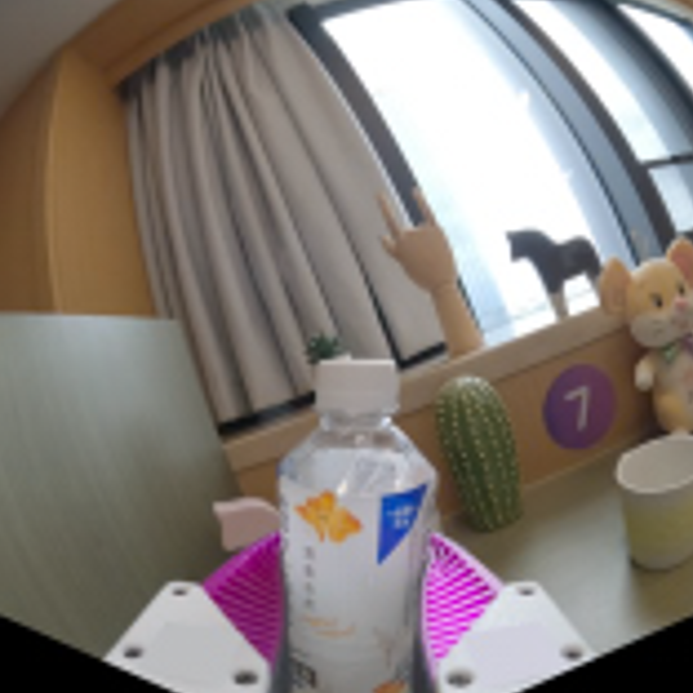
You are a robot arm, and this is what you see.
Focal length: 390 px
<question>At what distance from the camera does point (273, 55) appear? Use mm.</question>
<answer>899 mm</answer>
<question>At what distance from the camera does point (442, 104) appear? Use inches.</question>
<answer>42.6 in</answer>
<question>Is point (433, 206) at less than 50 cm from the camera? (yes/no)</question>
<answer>No</answer>
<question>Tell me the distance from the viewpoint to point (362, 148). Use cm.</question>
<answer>86.8 cm</answer>
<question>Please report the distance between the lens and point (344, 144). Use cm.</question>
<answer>87.1 cm</answer>
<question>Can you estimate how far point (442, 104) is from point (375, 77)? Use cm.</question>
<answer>24.8 cm</answer>
